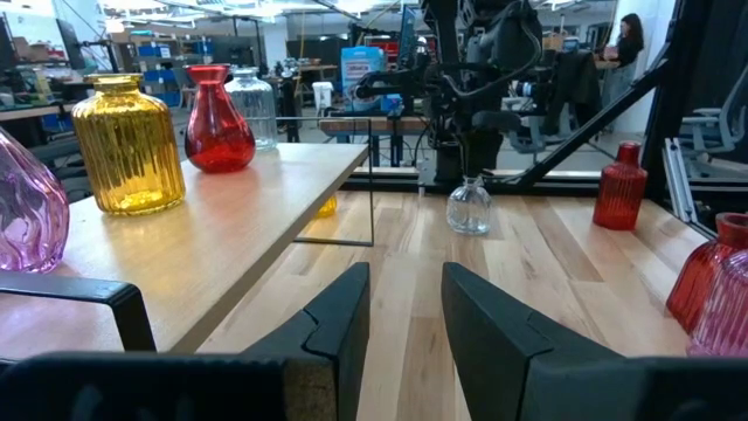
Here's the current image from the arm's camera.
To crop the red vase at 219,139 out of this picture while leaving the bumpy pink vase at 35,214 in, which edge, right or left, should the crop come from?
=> right
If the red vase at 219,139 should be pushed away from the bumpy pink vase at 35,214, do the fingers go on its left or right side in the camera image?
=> left
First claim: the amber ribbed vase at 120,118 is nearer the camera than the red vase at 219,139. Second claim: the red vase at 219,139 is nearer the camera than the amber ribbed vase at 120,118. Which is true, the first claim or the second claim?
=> the first claim
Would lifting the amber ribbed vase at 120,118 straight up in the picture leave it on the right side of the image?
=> no
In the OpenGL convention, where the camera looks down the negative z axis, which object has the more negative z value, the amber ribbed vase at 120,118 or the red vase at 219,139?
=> the red vase
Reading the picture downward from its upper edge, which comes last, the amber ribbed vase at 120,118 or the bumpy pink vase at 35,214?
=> the bumpy pink vase
